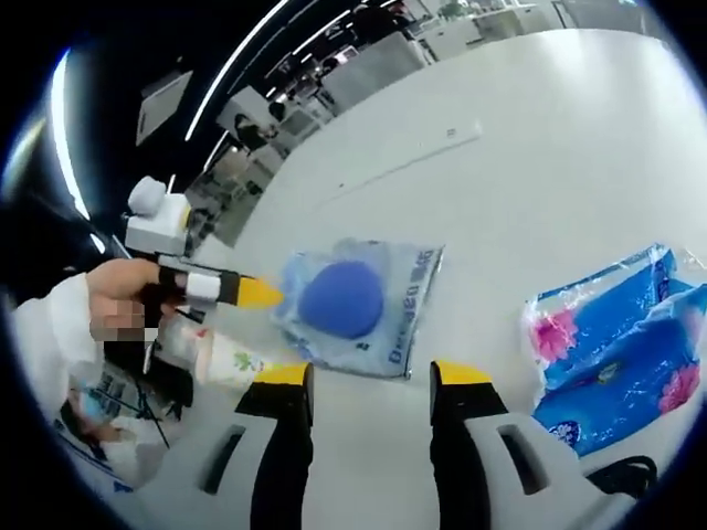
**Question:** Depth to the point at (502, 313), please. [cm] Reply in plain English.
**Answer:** The camera is 13.3cm from the point at (502, 313).

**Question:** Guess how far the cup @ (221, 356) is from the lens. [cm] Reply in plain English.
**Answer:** 19.1cm or so.

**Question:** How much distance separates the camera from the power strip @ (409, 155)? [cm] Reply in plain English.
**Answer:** 30.7cm from the camera.

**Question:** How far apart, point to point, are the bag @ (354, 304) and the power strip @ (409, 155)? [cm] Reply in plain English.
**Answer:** Best guess: 22.5cm.

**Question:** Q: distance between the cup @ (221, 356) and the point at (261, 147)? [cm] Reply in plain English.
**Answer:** approx 367.6cm

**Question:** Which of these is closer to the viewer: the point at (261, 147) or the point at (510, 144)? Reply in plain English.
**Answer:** The point at (510, 144) is closest.

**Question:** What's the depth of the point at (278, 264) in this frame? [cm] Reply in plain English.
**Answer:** 38.0cm from the camera.

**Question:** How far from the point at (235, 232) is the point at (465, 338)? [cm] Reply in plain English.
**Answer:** I'd say 472.6cm.

